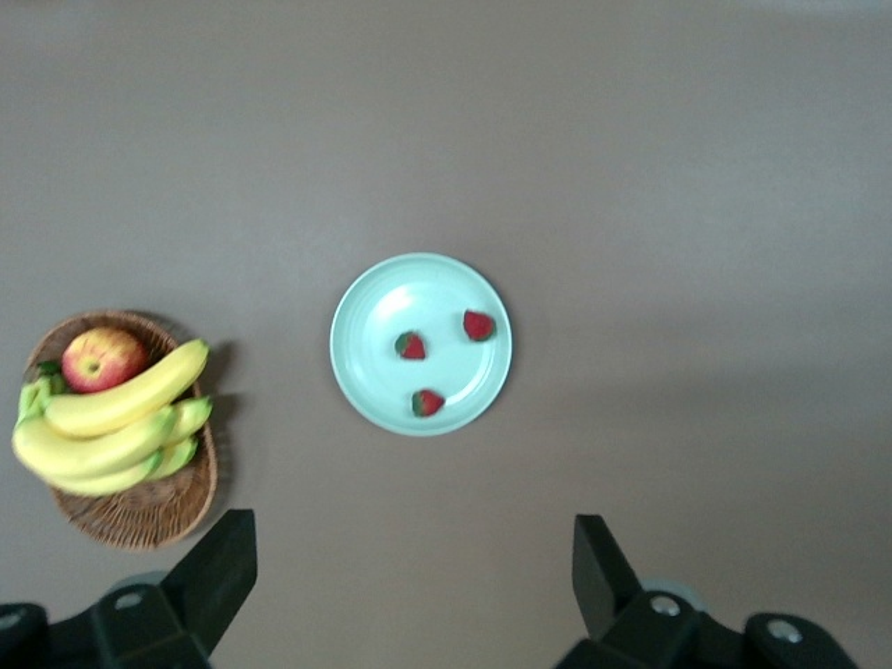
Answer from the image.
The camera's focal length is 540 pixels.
### width check, the whole plate at (371, 301) vs 5 inches: is it wider
Return a boolean.
True

### How far does the camera sit from the berries at (410, 344)?
23.0 inches

